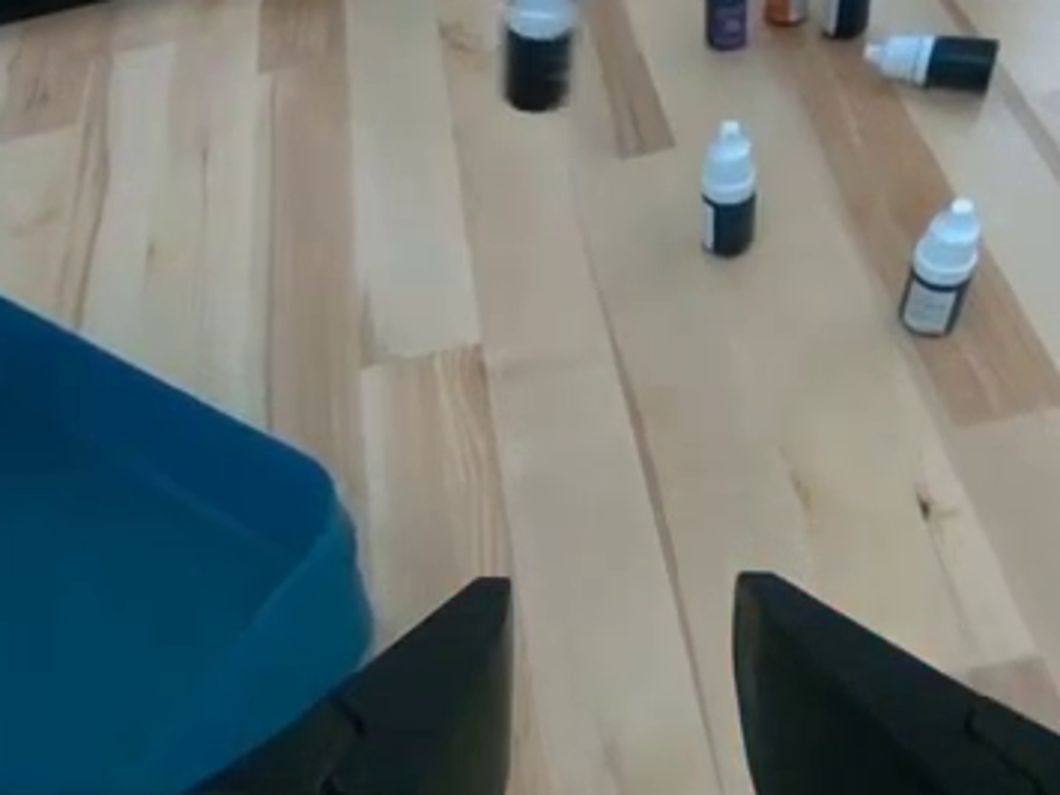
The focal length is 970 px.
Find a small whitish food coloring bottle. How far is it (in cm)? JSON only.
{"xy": [948, 246], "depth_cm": 28.6}
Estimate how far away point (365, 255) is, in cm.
37.6
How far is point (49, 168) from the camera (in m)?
0.438
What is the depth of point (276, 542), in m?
0.304
